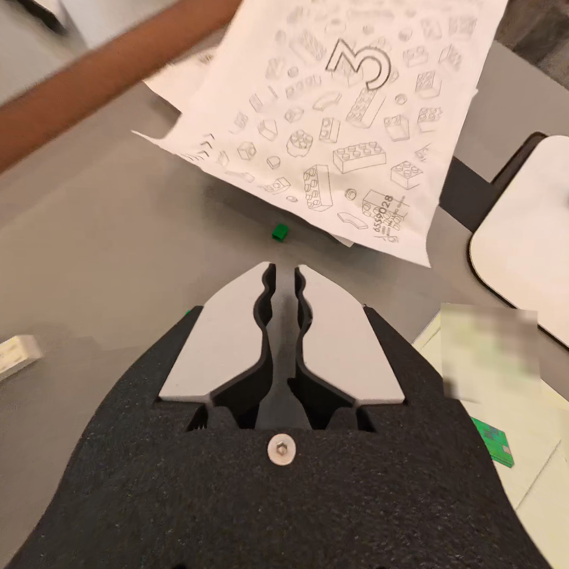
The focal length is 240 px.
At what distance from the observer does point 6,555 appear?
126mm

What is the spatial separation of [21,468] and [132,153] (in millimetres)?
213

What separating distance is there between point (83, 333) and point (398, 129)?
236 mm

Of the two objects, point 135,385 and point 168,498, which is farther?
point 135,385

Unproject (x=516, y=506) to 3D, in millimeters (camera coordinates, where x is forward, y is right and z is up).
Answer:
(141, 138, -131)

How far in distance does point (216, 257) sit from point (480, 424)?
0.21 m

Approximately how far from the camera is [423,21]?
0.16 metres

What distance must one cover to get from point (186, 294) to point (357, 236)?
11.6 cm

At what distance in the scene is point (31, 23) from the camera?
0.555 feet

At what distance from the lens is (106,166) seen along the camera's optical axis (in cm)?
18.0

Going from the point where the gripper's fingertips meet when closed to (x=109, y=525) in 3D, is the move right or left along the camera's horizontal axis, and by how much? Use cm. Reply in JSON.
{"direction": "left", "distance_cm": 2.9}

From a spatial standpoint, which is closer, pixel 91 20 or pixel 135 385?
pixel 135 385

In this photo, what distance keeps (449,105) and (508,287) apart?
0.432ft

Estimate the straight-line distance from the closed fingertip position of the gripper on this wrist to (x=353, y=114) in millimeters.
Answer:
104

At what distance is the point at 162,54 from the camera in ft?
0.65

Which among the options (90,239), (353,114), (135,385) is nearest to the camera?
(135,385)

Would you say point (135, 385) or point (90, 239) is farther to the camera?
point (90, 239)

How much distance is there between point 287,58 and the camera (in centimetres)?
16.0

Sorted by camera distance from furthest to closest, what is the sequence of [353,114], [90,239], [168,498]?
[90,239] > [353,114] > [168,498]

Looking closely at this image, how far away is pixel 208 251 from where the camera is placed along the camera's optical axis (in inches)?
6.72

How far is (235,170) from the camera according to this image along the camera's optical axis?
0.15 m

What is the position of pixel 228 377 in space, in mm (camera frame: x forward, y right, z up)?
(67, -16, -26)

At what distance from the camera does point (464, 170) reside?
0.652 ft

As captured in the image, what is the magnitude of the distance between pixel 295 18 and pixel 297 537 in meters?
0.26

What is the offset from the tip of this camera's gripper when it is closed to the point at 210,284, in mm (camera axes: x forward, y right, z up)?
(22, -51, -9)

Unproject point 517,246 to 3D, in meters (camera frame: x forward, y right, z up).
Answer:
(0.182, 0.178, 0.029)

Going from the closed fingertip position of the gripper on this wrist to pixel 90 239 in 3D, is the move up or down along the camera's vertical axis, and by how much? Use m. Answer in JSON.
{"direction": "up", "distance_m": 0.022}
